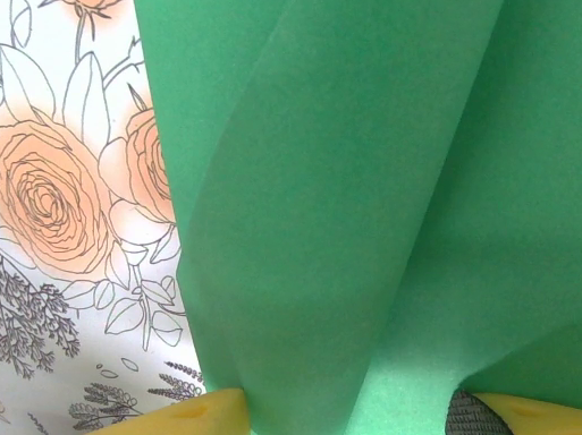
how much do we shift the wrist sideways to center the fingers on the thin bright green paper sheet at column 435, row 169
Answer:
It's 0.012 metres to the right.
